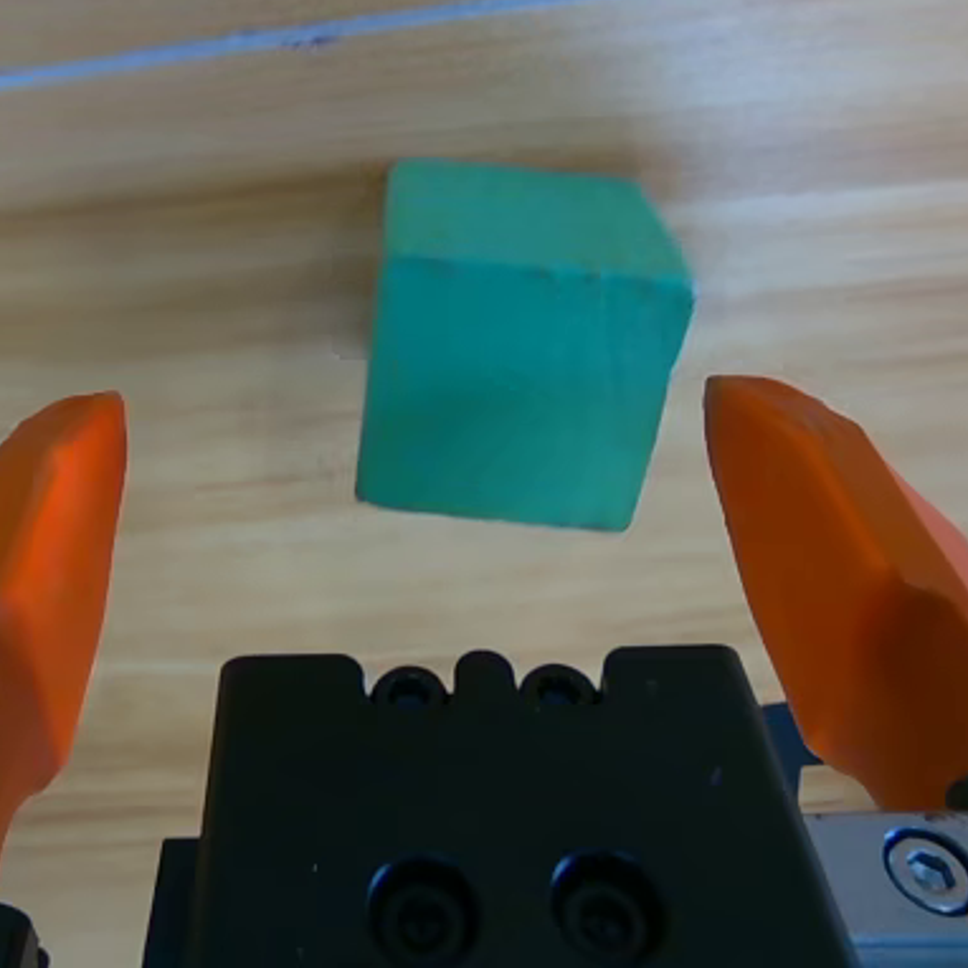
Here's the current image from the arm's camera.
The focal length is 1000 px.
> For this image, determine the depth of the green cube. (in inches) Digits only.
5.1
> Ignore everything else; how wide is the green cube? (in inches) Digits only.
1.6
